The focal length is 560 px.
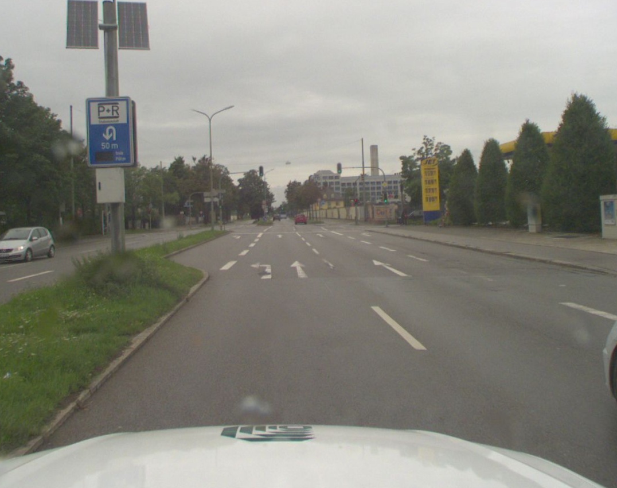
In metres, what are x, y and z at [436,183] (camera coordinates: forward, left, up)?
(50.27, -11.07, 5.38)

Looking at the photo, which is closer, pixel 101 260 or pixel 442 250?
pixel 101 260

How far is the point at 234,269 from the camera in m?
15.9

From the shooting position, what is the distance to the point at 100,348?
220 inches

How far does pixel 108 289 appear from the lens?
29.4ft

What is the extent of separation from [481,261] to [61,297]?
12.8 meters

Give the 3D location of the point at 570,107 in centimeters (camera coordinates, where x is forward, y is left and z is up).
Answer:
(2654, -1197, 623)

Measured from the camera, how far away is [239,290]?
1137cm

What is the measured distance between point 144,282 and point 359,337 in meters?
4.40

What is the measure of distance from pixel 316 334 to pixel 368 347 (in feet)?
3.03

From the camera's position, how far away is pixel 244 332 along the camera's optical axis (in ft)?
24.2

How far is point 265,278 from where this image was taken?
13.3 metres

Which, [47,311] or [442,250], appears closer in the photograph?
[47,311]

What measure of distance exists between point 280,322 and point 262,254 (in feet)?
45.8

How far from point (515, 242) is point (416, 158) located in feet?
104

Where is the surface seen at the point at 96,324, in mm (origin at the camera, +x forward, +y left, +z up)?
(6898, 2715, -1008)

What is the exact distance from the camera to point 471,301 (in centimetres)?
988

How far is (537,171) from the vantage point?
3057 cm

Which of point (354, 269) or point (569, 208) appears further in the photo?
point (569, 208)

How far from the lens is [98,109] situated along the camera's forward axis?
11.7m

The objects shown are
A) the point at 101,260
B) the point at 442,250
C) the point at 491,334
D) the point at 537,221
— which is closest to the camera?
the point at 491,334

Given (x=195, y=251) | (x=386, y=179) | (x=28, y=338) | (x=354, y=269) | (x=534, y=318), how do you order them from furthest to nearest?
1. (x=386, y=179)
2. (x=195, y=251)
3. (x=354, y=269)
4. (x=534, y=318)
5. (x=28, y=338)

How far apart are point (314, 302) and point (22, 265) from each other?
17024mm
